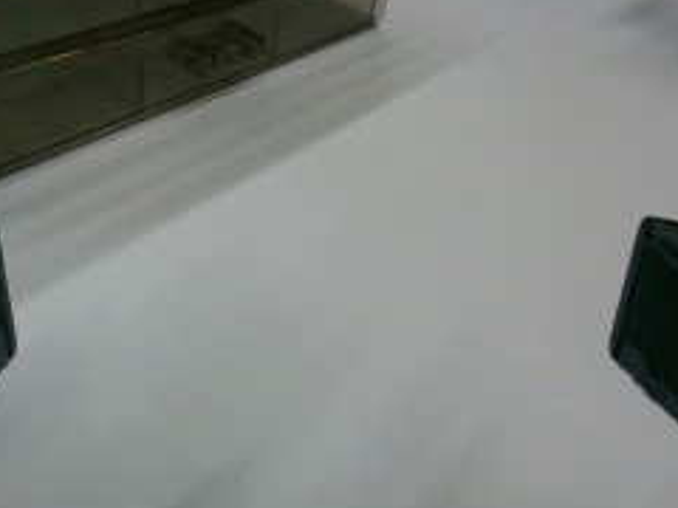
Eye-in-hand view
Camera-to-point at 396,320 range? 172 mm
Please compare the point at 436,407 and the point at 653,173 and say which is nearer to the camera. the point at 436,407
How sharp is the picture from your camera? Rather soft and grainy.
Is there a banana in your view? No, there is no banana in view.
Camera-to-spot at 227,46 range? 230 mm
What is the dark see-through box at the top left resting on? It is resting on a plain white surface.
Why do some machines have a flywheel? A flywheel stores rotational energy and helps keep the machine's speed steady.
